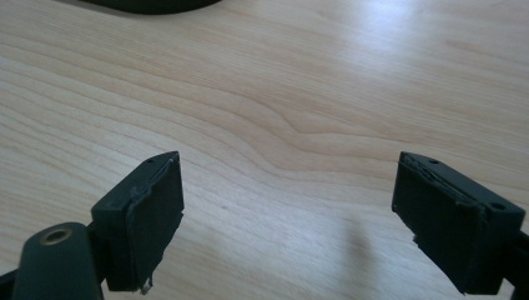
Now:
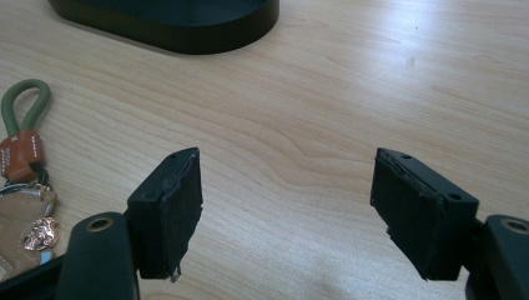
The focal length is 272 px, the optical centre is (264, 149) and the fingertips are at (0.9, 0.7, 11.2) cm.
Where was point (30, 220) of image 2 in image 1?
out of view
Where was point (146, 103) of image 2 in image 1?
[93, 76]
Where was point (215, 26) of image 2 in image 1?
out of view
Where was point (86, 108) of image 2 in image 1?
[13, 85]
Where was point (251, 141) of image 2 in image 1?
[228, 118]
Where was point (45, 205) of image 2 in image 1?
out of view
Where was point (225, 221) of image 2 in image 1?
[196, 224]
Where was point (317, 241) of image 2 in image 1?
[320, 243]
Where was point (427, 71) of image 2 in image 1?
[438, 24]
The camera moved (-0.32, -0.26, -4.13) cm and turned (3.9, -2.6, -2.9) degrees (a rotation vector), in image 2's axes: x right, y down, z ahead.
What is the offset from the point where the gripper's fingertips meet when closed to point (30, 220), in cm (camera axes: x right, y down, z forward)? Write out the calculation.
Match in image 1: out of view, so can't triangulate
Estimated depth ≈ 15.9 cm
Right of the camera = (x − centre x) × depth / focal length = (30 − 264) × 15.9 / 272 = -13.7 cm
Down from the camera = (y − centre y) × depth / focal length = (220 − 149) × 15.9 / 272 = 4.2 cm
From the fingertips = (right, down, depth) − fingertips = (-13.7, 4.2, 15.9) − (0.9, 0.7, 11.2) = (-14.6, 3.5, 4.7) cm
If I closed now, would that point be between the fingertips? no
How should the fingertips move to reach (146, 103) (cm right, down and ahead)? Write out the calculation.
Match in image 1: (93, 76)
Lens distortion: small
Without the rotation = (93, 76) rotated by (-3.9, 2.6, 2.9) degrees = (116, 89)
Disparity in x = 116 − 146 = -30 px
Pixels from centre = 116 − 264 = -148 px
Depth = (focal length × move right − pixels from centre × move ahead) / disparity = (272 × (-0.32) − (-148) × (-4.13)) / (-30) = (-87.04 − 611.24) / (-30) = -698.28 / (-30) = 23.3 cm
Right of the camera = (x − centre x) × depth / focal length = (146 − 264) × 23.3 / 272 = -10.1 cm
Down from the camera = (y − centre y) × depth / focal length = (103 − 149) × 23.3 / 272 = -3.9 cm
From the fingertips = (right, down, depth) − fingertips = (-10.1, -3.9, 23.3) − (0.9, 0.7, 11.2) = (-11.0, -4.6, 12.1) cm
If I closed now, would that point be between the fingertips? no
